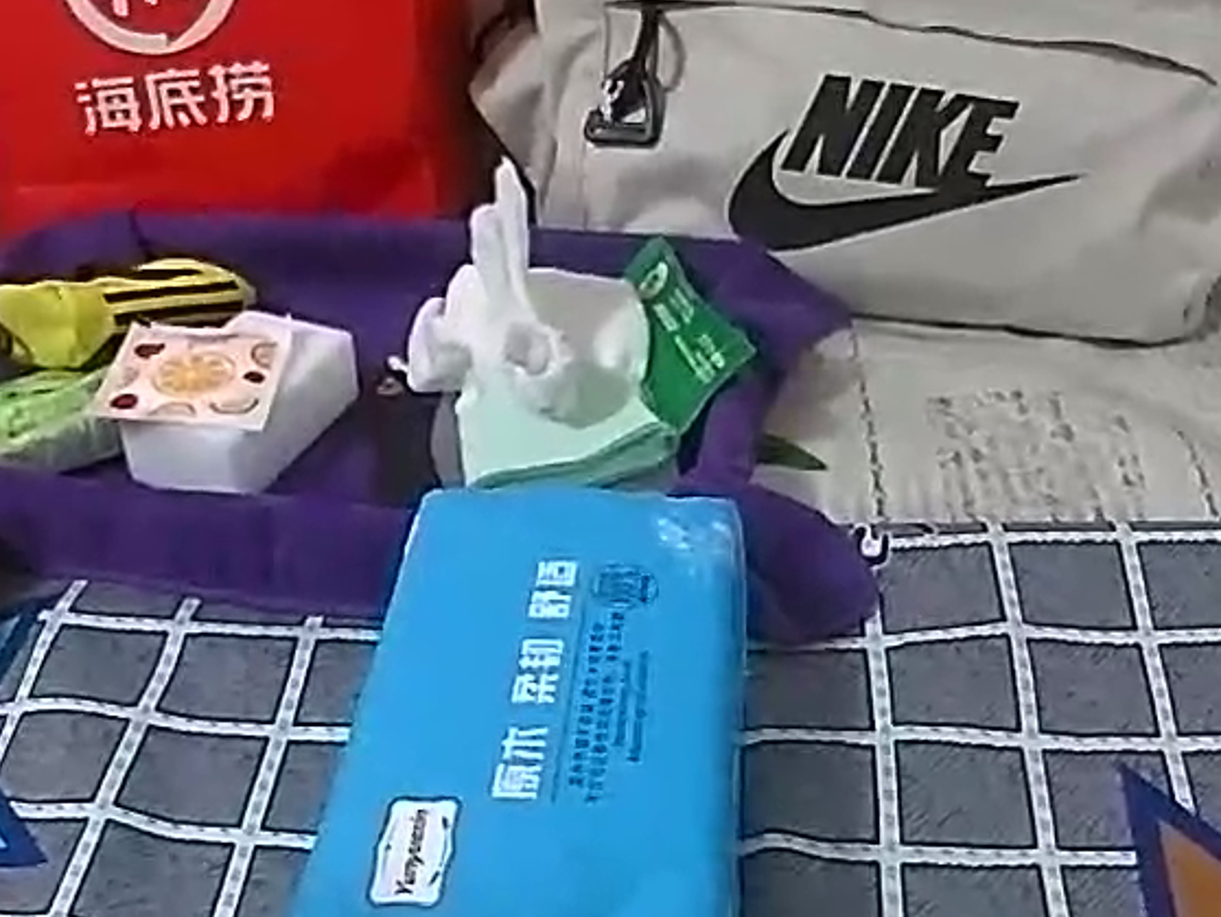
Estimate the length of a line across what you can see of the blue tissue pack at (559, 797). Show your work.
Actual size ≈ 8.7 cm
Edges: (332, 793), (736, 801)
Size in the image = √((736 - 332)² + (801 - 793)²) = 404 px
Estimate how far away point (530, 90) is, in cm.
57.6
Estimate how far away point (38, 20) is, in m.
0.548
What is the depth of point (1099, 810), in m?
0.336
